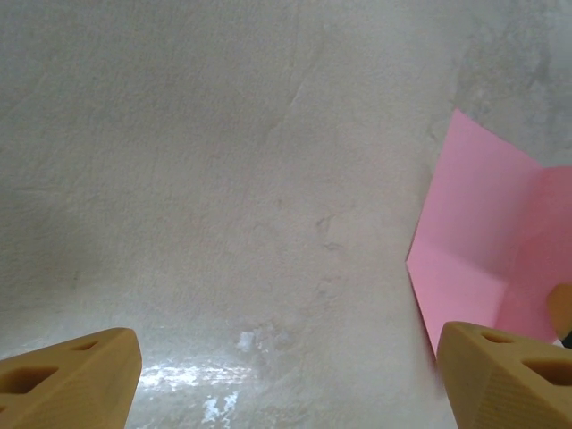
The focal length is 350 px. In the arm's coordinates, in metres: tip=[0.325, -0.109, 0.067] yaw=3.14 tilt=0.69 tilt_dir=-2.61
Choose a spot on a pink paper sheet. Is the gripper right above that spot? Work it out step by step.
Pink paper sheet: pixel (492, 250)
Where the gripper would land: (207, 285)
Offset right in the image ≈ 0.232 m
Offset up in the image ≈ -0.017 m, ignoring height (the point only appears above the landing spot because of the viewpoint)
Image right, in the arm's axes = (cos(yaw), sin(yaw)) = (cos(3.14), sin(3.14)) = (-1.000, 0.002)
Image up, in the arm's axes = (-sin(yaw), cos(yaw)) = (-0.002, -1.000)
Move = offset right × image right + offset up × image up = 0.232 × (-1.000, 0.002) + (-0.017) × (-0.002, -1.000) = (-0.232, 0.017) m
Goal = tip + move = (0.325, -0.109) + (-0.232, 0.017) = (0.093, -0.092) m
Length of the move = √((-0.232)² + 0.017²) = 0.233 m
Lined up (within 0.02 m)? 0.233 ≥ 0.02, so no
